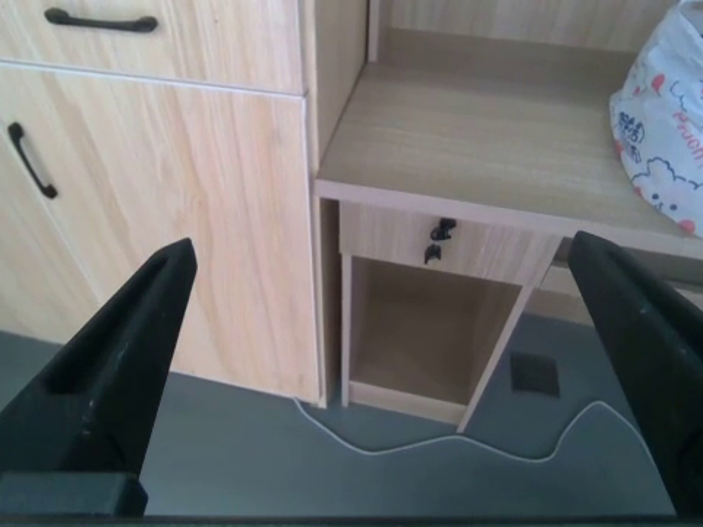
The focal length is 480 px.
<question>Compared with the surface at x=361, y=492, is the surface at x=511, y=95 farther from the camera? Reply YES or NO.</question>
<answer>NO</answer>
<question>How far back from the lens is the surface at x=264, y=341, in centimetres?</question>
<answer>87.2 centimetres.</answer>
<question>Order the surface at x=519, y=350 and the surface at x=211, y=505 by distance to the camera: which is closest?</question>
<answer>That's the surface at x=211, y=505.</answer>
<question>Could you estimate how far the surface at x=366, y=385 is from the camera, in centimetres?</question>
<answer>Maybe 100.9 centimetres.</answer>
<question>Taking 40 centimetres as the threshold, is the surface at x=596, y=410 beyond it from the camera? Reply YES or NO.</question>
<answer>YES</answer>
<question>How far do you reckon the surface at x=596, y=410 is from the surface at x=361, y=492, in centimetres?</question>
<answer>Somewhere around 54.8 centimetres.</answer>
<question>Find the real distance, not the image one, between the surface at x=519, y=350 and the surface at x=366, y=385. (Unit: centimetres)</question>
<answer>My estimate is 40.2 centimetres.</answer>
